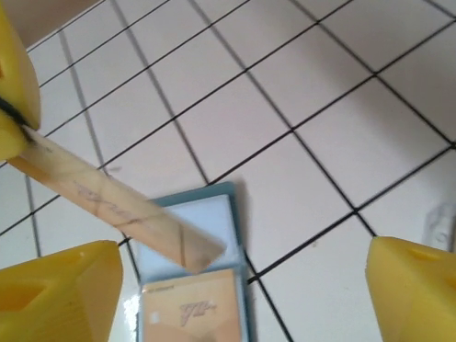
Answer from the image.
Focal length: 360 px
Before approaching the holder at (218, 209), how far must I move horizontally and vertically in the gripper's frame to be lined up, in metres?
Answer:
0.019 m to the left; 0.141 m down.
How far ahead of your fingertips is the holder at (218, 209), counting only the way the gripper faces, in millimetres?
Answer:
190 mm.
